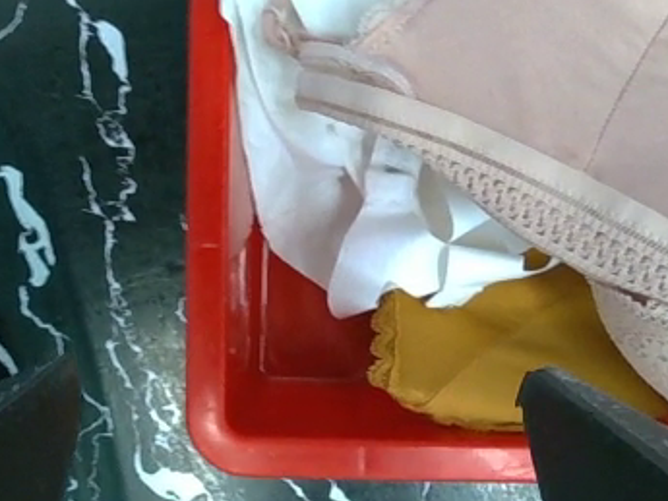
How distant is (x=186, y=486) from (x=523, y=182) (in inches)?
7.96

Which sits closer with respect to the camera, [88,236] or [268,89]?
[268,89]

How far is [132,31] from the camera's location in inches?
12.56

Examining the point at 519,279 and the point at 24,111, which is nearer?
the point at 519,279

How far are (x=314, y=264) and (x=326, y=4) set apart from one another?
0.358 feet

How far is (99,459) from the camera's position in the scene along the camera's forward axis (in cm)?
32.2

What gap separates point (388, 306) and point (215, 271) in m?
0.067

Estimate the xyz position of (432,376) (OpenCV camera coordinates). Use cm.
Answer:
(3.4, 4.4, 26.1)

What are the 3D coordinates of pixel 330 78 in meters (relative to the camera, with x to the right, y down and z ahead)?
(-0.001, -0.049, 0.218)

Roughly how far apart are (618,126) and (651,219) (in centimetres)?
4.2

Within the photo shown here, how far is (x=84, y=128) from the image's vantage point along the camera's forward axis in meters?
0.319

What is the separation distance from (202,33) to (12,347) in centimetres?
16.6

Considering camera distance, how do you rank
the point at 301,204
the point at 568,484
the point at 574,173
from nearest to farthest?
1. the point at 568,484
2. the point at 574,173
3. the point at 301,204

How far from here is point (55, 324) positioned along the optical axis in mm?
320

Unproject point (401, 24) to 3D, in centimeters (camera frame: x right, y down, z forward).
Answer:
(1.9, -6.4, 21.8)

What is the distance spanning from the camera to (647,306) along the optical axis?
20.9 centimetres

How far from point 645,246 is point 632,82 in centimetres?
6.2

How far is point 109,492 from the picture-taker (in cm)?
32.2

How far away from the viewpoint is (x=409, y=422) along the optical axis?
0.268 meters

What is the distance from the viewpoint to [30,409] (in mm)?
119

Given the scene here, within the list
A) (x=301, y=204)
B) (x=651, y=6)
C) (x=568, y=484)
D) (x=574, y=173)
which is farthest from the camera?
(x=301, y=204)

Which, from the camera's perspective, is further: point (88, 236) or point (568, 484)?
point (88, 236)

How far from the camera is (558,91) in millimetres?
235
